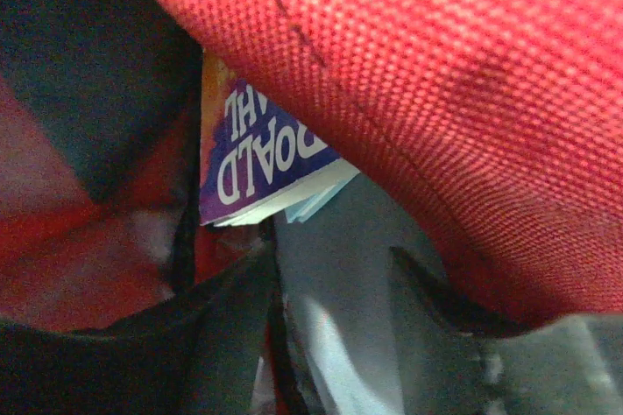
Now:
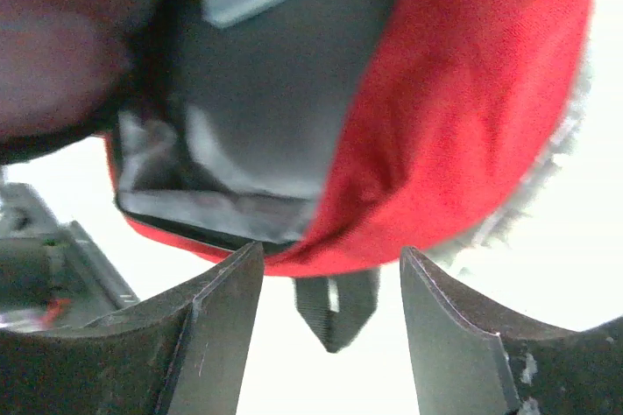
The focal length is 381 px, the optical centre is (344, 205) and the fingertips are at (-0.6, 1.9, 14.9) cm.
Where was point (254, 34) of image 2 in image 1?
[327, 218]
